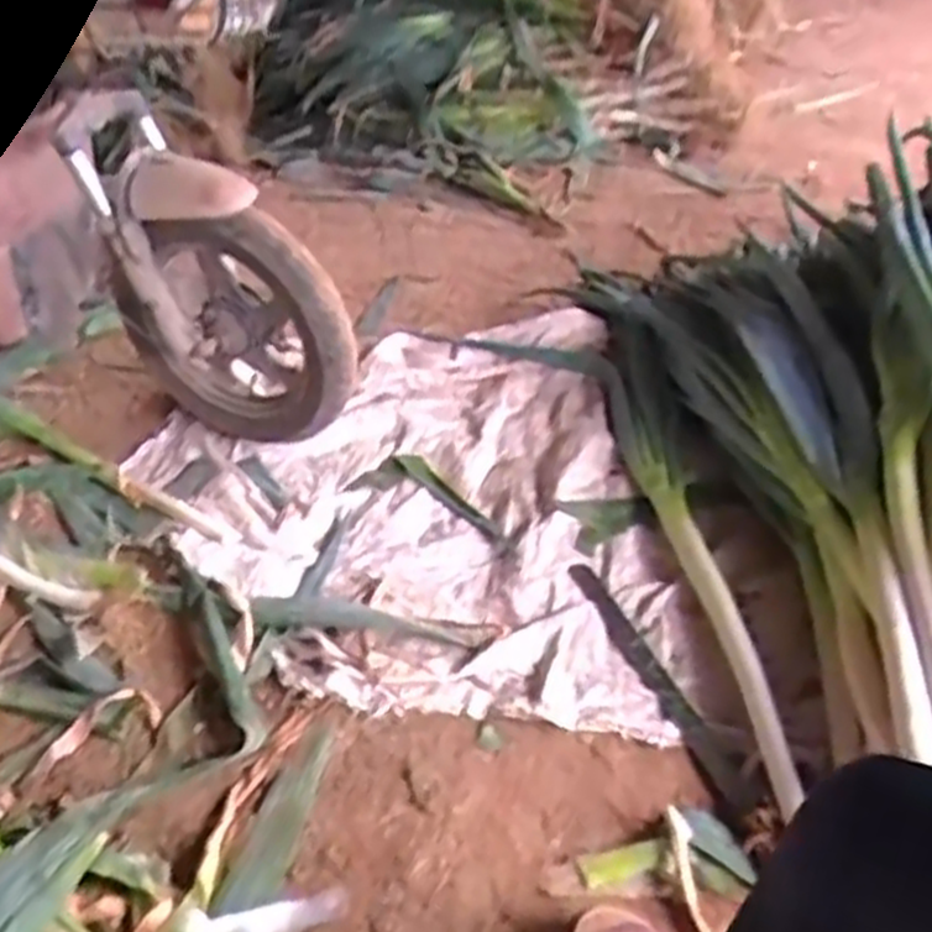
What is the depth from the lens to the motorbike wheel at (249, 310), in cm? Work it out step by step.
Opposite edges: (124, 324), (351, 324)
Actual size parallel to the image plane ≈ 30.3 cm
Size in the image = 351 - 124 = 227 px
Focal length ≈ 950 px
Distance from the camera = focal length × actual size / size in the image = 950 × 30.3 / 227 = 126.8 cm
